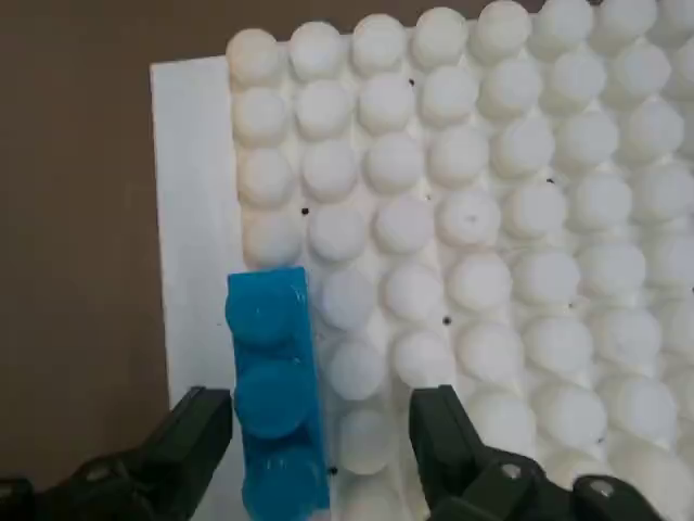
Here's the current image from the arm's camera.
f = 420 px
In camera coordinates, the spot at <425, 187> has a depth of 21.0 centimetres.
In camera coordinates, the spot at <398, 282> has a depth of 19.4 centimetres.
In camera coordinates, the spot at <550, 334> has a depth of 18.8 centimetres.
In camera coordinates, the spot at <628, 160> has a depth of 20.7 centimetres.
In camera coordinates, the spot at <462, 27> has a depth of 20.7 centimetres.
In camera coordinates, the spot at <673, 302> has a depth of 19.4 centimetres.
